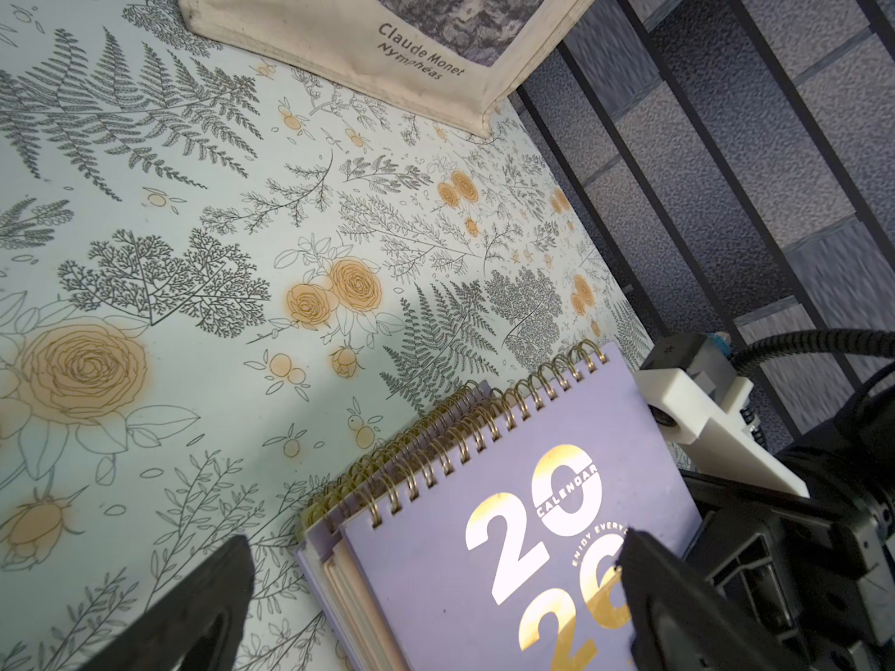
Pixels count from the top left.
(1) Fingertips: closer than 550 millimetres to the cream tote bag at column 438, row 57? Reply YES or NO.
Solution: YES.
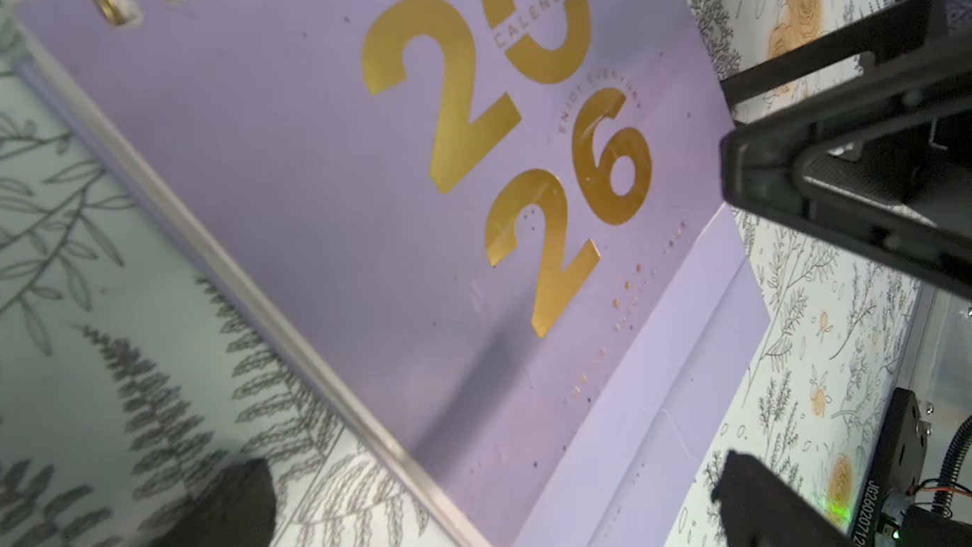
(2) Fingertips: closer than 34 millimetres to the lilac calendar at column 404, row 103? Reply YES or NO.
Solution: NO.
